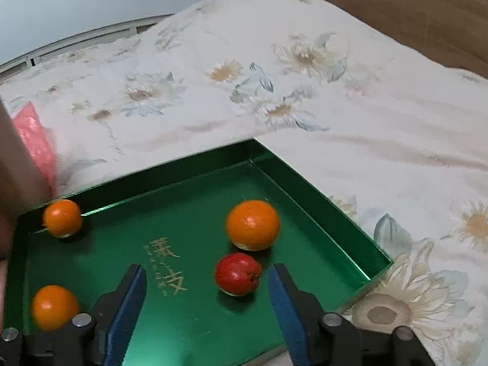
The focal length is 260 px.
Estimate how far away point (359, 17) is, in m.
0.697
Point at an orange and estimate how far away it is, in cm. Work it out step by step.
Pixel: (253, 223)
Edges: (225, 225), (279, 225)
Span in the image = 279 - 225 = 54 px
True span ~ 4.4 cm
Depth = focal length * true span / span in the image = 260 * 4.4 / 54 = 21.2 cm
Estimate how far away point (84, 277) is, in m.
0.211
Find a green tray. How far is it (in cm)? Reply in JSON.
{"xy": [161, 217], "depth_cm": 26.2}
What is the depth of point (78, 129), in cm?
42.2
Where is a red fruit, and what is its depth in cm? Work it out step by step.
Pixel: (236, 273)
Edges: (215, 269), (259, 278)
Span in the image = sqrt((259 - 215)**2 + (278 - 269)**2) = 45 px
True span ~ 3.2 cm
Depth = focal length * true span / span in the image = 260 * 3.2 / 45 = 18.5 cm
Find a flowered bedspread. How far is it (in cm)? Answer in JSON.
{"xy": [423, 150], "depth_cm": 27.7}
